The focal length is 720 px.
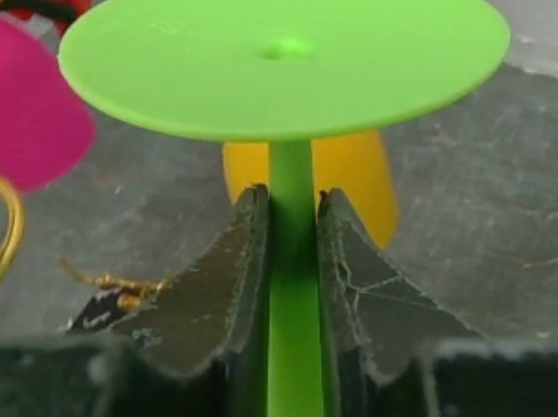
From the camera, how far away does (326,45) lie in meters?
0.118

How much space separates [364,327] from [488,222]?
432mm

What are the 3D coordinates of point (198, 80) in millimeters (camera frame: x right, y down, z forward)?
(-12, -20, 110)

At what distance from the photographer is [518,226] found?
48.4cm

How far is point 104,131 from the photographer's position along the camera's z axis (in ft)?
2.186

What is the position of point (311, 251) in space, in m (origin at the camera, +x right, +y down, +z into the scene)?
(0.006, 0.007, 0.130)

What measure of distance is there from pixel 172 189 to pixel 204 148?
0.047 metres

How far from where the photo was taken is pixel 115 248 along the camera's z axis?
1.869 ft

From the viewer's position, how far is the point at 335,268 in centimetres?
10.1

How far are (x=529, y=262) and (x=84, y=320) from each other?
302 mm

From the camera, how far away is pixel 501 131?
1.766 ft

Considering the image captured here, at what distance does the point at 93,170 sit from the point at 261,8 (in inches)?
20.88

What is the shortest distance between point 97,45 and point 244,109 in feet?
0.108

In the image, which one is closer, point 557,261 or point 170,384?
point 170,384

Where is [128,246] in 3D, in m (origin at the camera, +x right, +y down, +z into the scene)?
(-0.116, 0.028, 0.567)

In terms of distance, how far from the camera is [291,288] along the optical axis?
0.129m

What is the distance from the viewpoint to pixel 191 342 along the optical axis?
0.076m

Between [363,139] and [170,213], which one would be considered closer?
[363,139]

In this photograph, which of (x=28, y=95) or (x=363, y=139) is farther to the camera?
(x=28, y=95)

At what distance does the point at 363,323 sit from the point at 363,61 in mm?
47

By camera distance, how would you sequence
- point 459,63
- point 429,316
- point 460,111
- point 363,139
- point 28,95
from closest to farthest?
1. point 429,316
2. point 459,63
3. point 363,139
4. point 28,95
5. point 460,111

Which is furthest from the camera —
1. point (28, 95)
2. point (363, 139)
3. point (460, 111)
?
point (460, 111)

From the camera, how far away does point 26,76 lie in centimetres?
41.8
